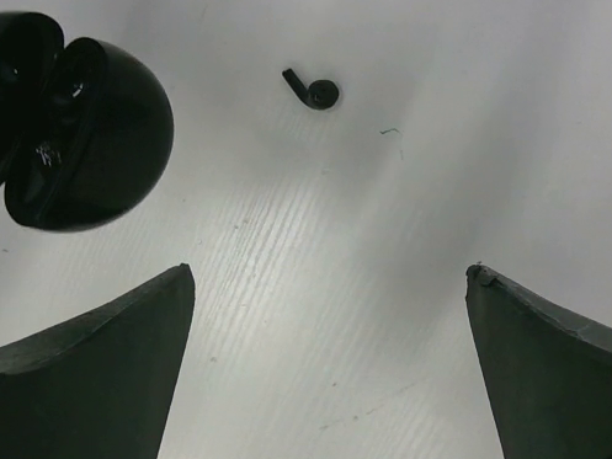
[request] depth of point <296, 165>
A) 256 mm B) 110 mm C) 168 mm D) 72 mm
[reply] A)
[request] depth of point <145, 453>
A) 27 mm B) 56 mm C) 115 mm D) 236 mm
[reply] C)
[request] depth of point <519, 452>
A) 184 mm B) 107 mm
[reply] B)
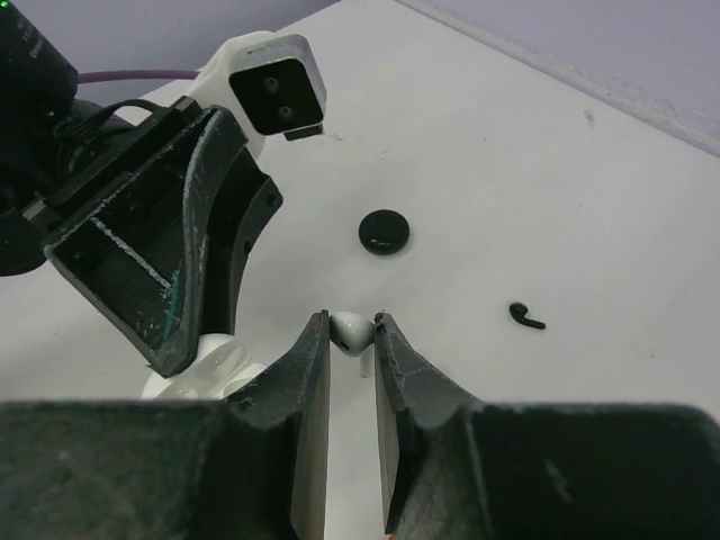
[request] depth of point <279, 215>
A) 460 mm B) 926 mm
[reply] A)
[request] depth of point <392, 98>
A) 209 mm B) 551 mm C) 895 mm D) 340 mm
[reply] B)
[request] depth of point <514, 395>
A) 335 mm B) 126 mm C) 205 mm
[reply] A)
